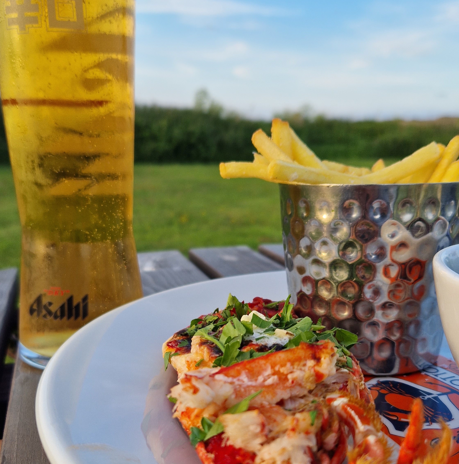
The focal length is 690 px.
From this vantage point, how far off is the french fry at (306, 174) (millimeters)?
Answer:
405 millimeters
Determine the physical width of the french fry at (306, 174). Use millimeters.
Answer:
10 millimeters
